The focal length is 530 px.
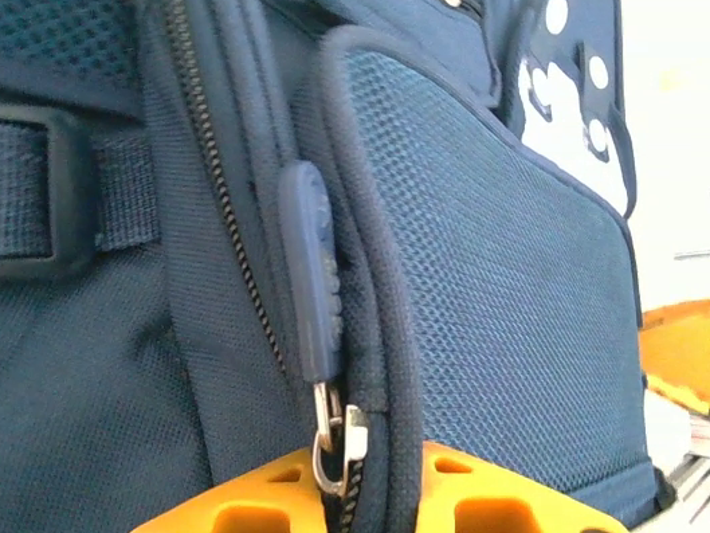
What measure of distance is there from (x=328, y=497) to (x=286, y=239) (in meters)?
0.037

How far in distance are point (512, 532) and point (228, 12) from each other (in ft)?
0.308

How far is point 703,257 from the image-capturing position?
2.064 ft

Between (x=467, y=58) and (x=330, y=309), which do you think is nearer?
(x=330, y=309)

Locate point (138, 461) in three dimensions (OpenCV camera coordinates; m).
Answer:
(-0.049, 0.044, 0.118)

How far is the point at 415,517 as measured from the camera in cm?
6.9

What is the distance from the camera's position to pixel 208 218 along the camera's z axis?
0.106 meters

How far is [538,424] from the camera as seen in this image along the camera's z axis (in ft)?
0.442

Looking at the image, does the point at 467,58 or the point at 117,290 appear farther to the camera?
the point at 467,58

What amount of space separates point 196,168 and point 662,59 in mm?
738

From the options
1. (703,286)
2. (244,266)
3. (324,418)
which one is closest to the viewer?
(324,418)

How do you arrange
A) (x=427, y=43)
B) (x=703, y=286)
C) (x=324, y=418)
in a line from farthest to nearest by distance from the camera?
(x=703, y=286), (x=427, y=43), (x=324, y=418)

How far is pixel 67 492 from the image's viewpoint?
11.4cm

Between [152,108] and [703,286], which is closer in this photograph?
[152,108]

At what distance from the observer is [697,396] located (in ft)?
0.678

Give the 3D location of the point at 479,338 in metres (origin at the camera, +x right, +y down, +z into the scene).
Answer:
(0.029, 0.017, 0.121)

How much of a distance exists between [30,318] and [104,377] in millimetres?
20

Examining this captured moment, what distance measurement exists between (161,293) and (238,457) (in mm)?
40

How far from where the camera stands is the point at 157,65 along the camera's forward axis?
10.5 cm

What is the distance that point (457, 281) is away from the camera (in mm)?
117

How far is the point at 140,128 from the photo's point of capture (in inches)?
4.63

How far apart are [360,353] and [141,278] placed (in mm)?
66

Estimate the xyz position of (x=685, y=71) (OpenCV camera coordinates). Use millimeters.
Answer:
(409, -241, 641)
